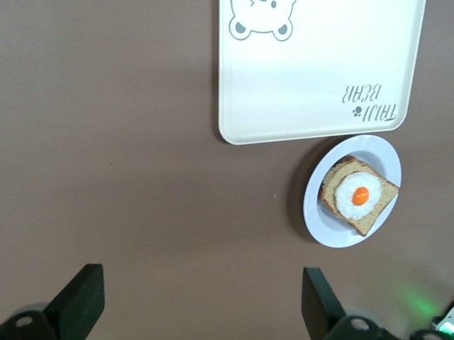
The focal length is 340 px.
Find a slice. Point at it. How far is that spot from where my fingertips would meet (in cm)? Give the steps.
Where the fingertips would meet: pixel (203, 284), depth: about 16.4 cm
Slice: pixel (348, 166), depth: about 59.4 cm
Forward = object depth - fingertip depth = 59.4 - 16.4 = 43.0 cm
Right of the fingertips: about 22.9 cm
Down from the fingertips: about -4.5 cm
Total distance = sqrt(forward^2 + right^2 + down^2) = sqrt(43.0^2 + 22.9^2 + (-4.5)^2) = 48.9 cm
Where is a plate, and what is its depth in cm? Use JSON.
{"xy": [320, 37], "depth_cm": 53.3}
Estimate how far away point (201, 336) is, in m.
0.62
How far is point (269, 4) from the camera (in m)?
0.49
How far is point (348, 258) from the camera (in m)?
0.70
